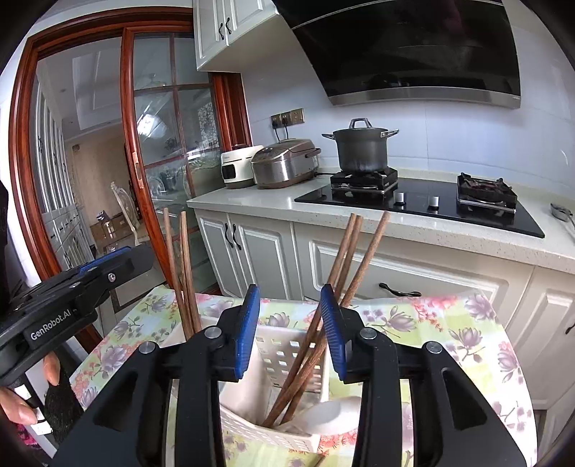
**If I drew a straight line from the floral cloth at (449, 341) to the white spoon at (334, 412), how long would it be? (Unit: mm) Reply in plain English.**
Taking depth into account, the floral cloth at (449, 341) and the white spoon at (334, 412) are 269mm apart.

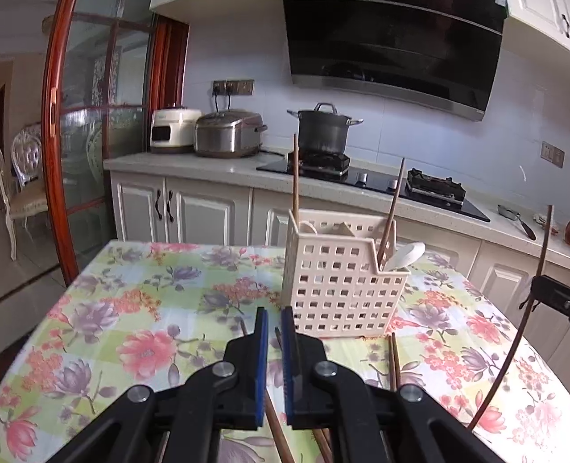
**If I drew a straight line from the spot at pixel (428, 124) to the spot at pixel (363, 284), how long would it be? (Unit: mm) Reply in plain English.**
Taking depth into account, the spot at pixel (428, 124) and the spot at pixel (363, 284) are 1141mm apart.

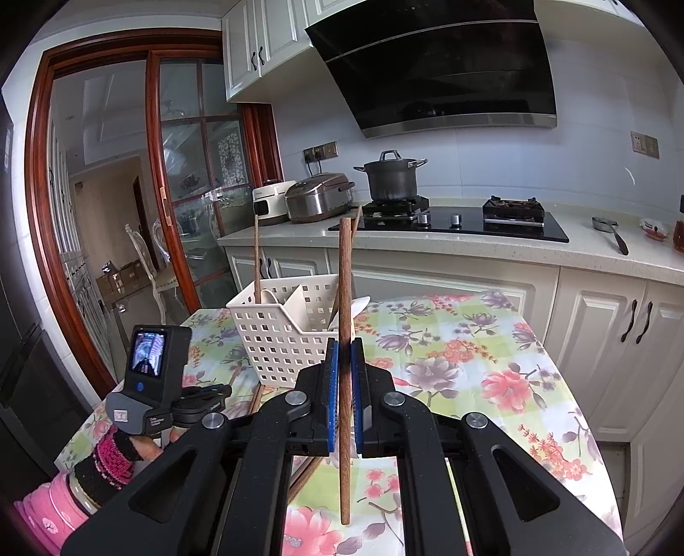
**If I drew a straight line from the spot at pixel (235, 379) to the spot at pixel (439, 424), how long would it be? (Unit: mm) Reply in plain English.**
Taking depth into account, the spot at pixel (235, 379) and the spot at pixel (439, 424) are 408mm apart.

